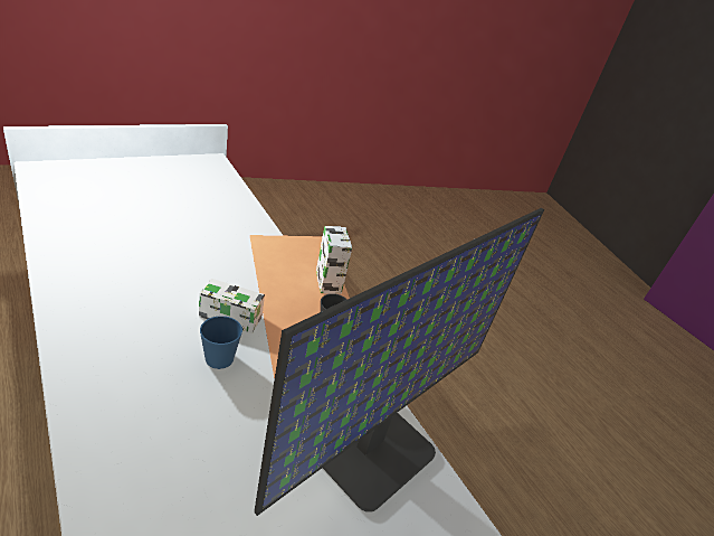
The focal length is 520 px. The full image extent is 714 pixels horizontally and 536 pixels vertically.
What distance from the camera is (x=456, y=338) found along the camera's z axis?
1.013 metres

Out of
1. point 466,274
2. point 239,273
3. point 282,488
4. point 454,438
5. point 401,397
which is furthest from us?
point 454,438

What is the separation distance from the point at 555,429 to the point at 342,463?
155.3 centimetres

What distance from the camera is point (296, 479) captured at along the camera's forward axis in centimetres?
82.0

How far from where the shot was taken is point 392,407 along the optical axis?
96.6 cm

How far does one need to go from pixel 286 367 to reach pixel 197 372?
0.604 m

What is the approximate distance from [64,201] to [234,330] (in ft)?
2.587

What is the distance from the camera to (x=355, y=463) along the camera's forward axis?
3.341 feet

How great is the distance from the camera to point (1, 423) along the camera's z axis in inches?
69.73

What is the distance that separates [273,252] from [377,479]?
30.43 inches

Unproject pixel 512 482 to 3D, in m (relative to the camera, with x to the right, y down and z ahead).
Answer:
(0.593, 0.820, 1.982)

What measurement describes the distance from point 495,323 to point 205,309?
1.877 meters

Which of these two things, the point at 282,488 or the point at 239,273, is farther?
the point at 239,273

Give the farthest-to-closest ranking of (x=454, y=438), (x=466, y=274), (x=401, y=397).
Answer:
(x=454, y=438)
(x=401, y=397)
(x=466, y=274)

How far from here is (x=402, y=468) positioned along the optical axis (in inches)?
40.60

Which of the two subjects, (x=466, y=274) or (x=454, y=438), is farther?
(x=454, y=438)

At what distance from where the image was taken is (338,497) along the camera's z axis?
96.8 centimetres

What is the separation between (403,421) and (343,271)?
0.451 metres

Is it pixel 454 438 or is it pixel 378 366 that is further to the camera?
pixel 454 438

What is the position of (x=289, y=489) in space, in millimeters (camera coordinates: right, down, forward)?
(-107, 352, 824)

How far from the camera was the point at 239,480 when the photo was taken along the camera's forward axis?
3.139 ft

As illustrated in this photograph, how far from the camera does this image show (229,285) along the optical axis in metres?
1.276

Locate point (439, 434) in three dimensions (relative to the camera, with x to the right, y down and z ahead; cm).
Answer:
(33.4, 67.4, 209.8)
